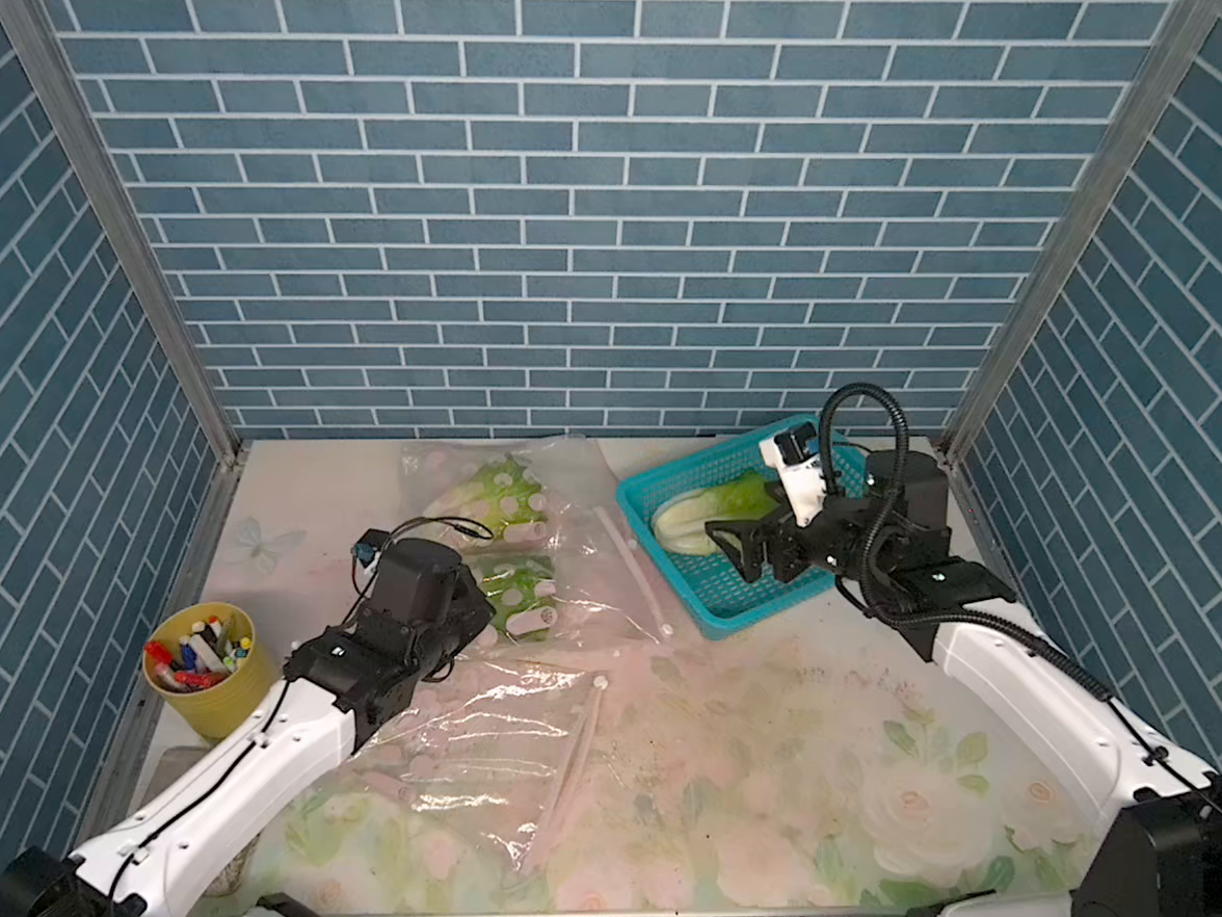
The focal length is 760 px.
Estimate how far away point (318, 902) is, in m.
0.809
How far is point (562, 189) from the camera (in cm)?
95.3
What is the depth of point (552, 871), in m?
0.826
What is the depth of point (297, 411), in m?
1.223
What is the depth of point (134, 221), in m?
0.966
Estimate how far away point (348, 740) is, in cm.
55.3
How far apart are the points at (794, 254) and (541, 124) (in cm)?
37.5
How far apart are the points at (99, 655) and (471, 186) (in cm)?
73.2
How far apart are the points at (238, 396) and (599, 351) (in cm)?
57.2
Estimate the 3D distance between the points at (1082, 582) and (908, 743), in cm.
31.7
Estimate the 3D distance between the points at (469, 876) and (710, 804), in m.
0.281
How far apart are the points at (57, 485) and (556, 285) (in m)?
0.651
